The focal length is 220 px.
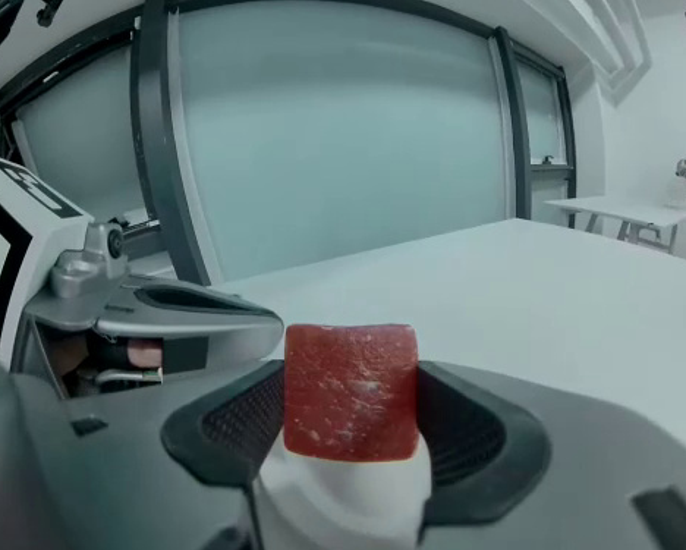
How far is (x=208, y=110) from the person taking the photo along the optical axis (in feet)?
1.86

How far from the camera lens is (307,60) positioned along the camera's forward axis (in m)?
0.60

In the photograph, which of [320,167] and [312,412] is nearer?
[312,412]

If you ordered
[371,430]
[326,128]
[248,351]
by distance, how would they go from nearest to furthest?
[371,430]
[248,351]
[326,128]

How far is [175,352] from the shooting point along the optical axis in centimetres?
9.1

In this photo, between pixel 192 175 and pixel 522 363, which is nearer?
pixel 522 363

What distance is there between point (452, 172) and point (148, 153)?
47.55 inches

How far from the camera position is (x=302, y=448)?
0.328ft

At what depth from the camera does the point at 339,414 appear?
0.332 ft

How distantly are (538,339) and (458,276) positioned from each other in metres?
0.16

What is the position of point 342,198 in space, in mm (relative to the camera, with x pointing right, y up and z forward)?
(-3, 293, 821)

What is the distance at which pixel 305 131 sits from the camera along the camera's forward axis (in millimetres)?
693

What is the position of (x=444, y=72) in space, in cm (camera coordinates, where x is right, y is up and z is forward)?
(48.5, 95.1, 75.0)

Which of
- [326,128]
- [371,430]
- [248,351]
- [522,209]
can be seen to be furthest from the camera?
[522,209]

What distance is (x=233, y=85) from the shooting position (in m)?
0.56

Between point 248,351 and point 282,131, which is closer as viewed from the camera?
point 248,351

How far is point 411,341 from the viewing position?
0.343 ft

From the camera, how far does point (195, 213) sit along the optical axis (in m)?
0.65

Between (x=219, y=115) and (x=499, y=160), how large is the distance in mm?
1387

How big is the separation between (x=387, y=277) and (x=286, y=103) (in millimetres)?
718

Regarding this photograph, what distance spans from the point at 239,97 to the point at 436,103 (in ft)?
2.73

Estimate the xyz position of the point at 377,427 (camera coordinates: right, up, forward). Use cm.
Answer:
(1.7, -7.7, 10.0)

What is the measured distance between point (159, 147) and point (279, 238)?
49.9cm
